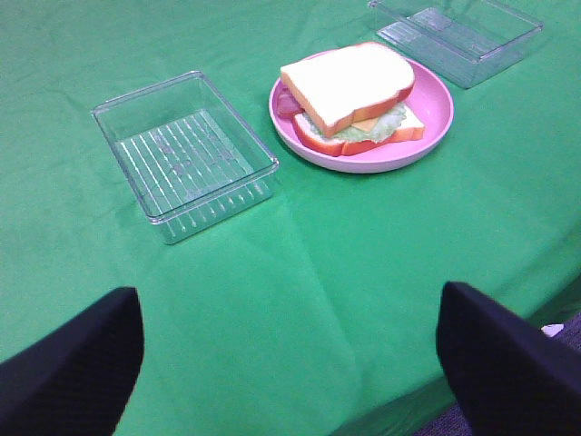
The depth of the surface at (555, 24) minus the depth of the surface at (547, 262) comes out to 10.2 inches.
distance from the surface at (555, 24) to the surface at (24, 181) is roughly 29.5 inches
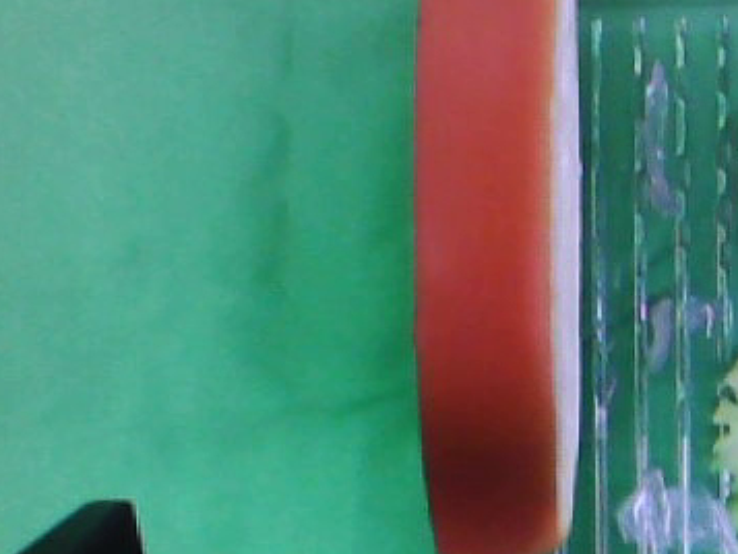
The depth of the surface at (416, 517) minus the depth of the surface at (428, 437) comes out to 5.3 inches.
distance from the surface at (11, 106) to the surface at (687, 40) is roughly 6.8 inches
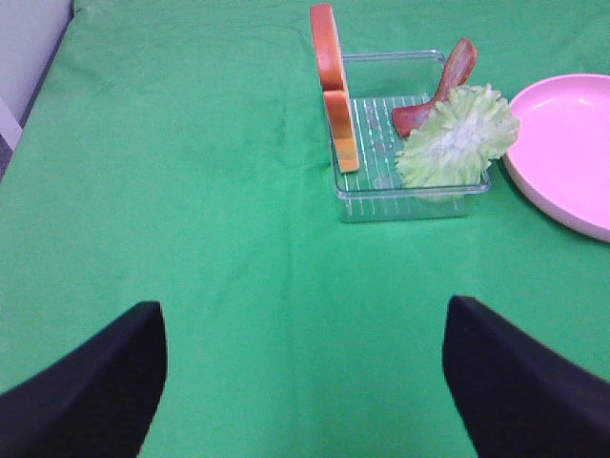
The depth of the surface at (481, 405) minus the depth of the surface at (76, 385) comes out to 0.8 inches.
distance from the surface at (235, 146) to the surface at (471, 292) is roughly 10.7 inches
